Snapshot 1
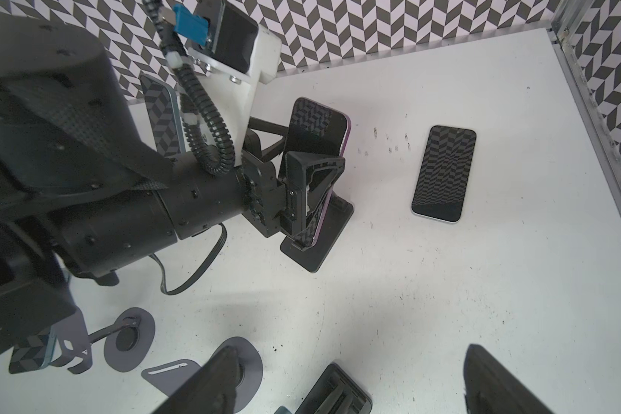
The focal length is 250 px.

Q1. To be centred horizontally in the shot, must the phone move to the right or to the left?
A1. Left

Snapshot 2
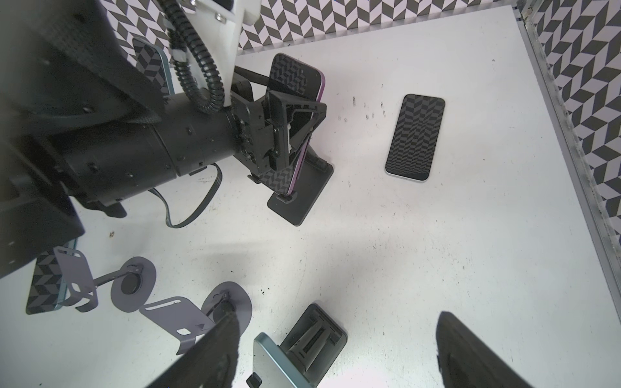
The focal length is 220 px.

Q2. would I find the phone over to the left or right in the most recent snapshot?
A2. Right

